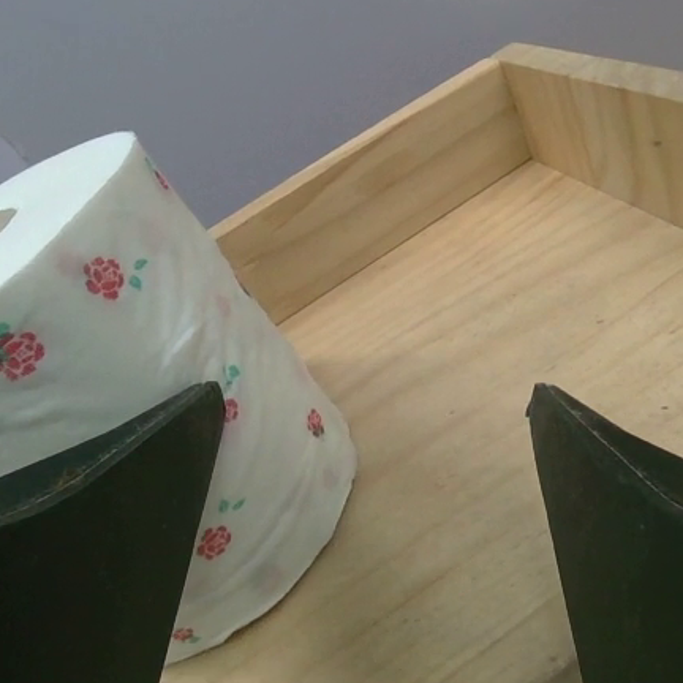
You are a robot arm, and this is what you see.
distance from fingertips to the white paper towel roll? 68 millimeters
